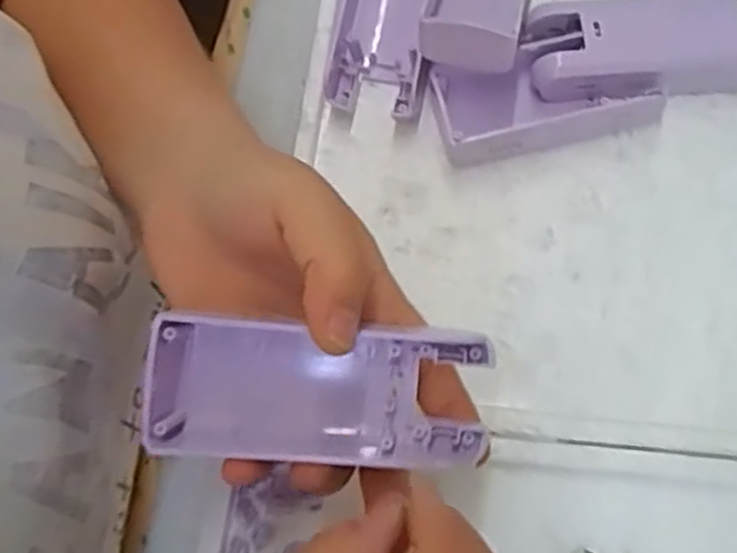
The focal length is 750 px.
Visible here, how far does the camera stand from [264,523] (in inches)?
12.87

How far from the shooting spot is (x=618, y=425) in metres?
0.32

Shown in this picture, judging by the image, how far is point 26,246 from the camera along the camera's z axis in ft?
0.84

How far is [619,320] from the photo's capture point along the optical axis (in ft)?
1.09

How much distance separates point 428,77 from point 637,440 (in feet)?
0.62

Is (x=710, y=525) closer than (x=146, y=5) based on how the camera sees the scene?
Yes

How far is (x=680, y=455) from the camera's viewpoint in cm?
31.0

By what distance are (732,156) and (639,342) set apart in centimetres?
10.7

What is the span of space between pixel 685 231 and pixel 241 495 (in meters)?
0.23

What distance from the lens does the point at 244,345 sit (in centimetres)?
26.9

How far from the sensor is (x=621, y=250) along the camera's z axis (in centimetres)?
34.0

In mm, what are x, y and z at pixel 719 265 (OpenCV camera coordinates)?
(166, -5, 333)

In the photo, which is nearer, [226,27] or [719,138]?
[719,138]

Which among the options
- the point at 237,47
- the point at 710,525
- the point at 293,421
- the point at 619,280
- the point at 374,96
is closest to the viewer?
the point at 293,421

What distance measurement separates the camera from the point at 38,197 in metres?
0.26

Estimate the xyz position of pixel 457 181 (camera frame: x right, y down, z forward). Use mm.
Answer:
(44, -46, 357)

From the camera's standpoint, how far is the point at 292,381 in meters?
0.27

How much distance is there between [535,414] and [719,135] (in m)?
0.17

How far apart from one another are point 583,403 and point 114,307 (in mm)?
195

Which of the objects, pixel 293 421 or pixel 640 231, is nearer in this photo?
pixel 293 421

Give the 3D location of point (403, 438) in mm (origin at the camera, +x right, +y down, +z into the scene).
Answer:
(13, 56, 262)

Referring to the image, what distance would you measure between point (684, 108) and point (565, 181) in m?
0.07

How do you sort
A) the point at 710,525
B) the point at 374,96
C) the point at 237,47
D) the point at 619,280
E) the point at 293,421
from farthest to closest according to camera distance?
the point at 237,47, the point at 374,96, the point at 619,280, the point at 710,525, the point at 293,421
